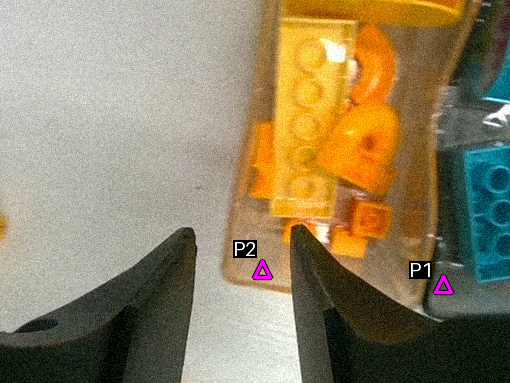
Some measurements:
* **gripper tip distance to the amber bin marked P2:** 4.1 inches.
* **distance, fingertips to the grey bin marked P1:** 5.7 inches.
